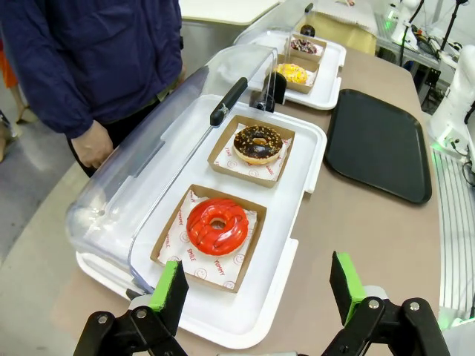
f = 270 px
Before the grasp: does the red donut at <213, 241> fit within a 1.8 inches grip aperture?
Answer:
no
